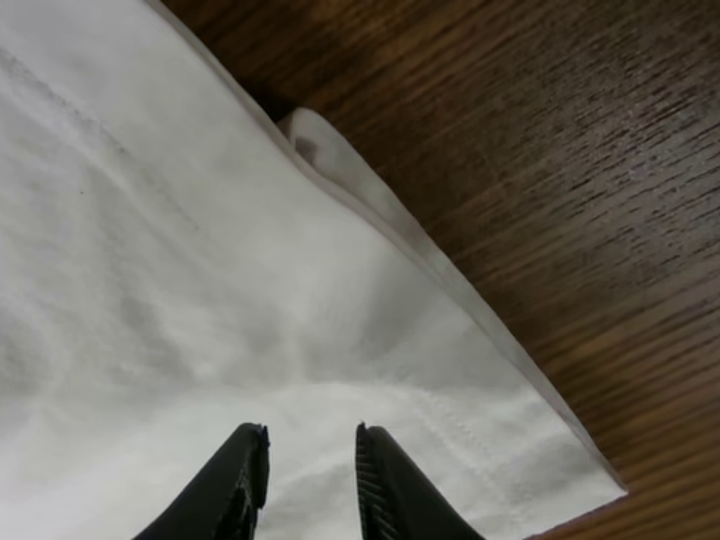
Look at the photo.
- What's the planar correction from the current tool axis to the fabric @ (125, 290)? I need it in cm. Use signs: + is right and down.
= (-4.1, -2.3)
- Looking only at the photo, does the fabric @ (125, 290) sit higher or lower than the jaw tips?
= higher
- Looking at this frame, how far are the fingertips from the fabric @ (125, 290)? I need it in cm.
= 5.2
